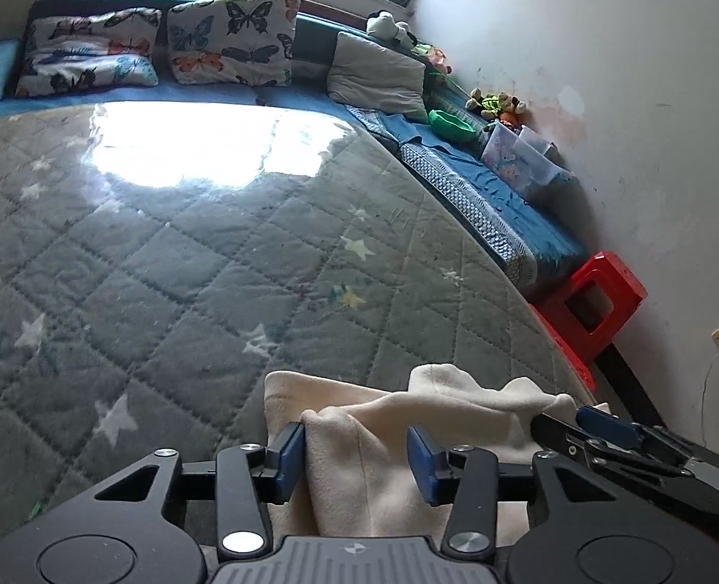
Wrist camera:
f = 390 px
The real-world distance between the cream fleece garment @ <459, 399> and the grey quilted cover @ <172, 263> is approximately 18.2 cm.
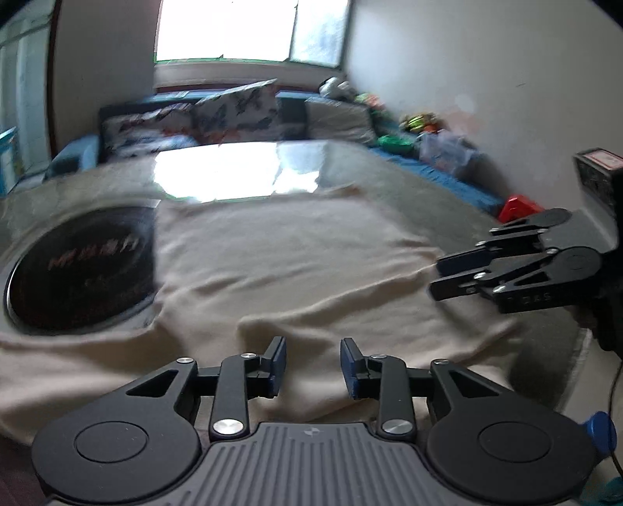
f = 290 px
The real-world distance between pixel <333, 87> and the red stool @ <518, 206> is approximately 174.5 cm.
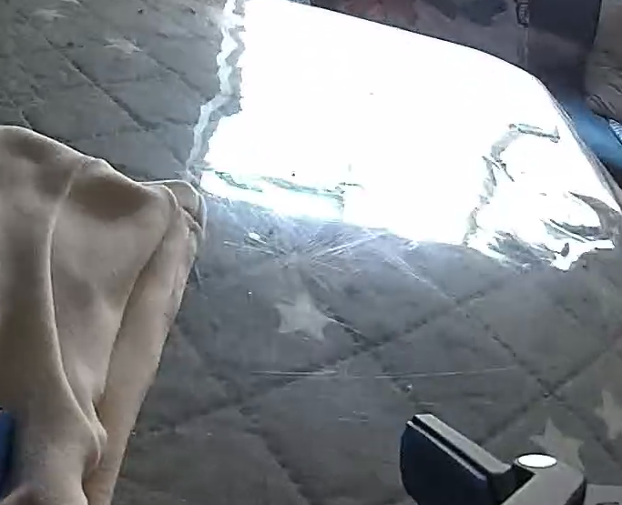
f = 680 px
The real-world distance between pixel <127, 101> and pixel <268, 350> is approximately 18.1 cm.
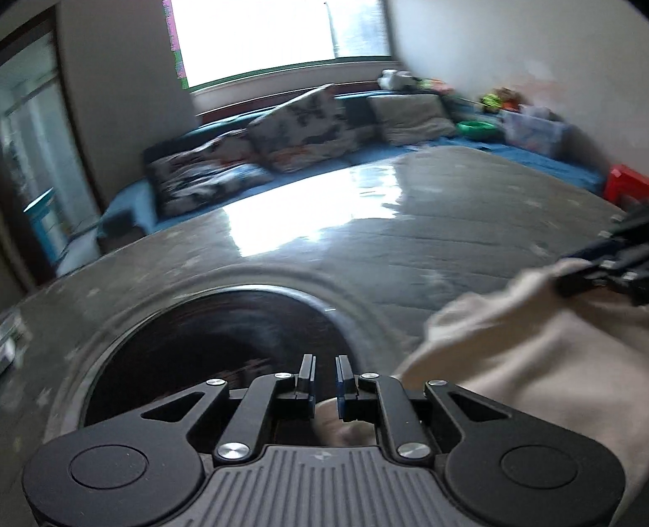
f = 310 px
The real-world distance between the dark round cooktop @ <223, 327> and the cream garment @ <530, 352> is approximately 21.7 cm.
